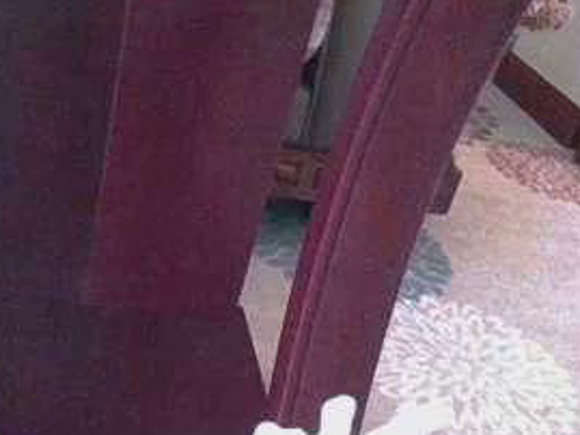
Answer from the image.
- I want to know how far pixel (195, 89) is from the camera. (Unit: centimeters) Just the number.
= 86
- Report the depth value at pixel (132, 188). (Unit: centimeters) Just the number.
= 90
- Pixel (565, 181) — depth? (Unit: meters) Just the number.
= 1.92
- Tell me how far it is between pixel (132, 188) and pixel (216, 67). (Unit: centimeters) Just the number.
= 15
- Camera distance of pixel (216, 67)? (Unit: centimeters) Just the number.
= 85
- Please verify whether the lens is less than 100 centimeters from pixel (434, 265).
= nope
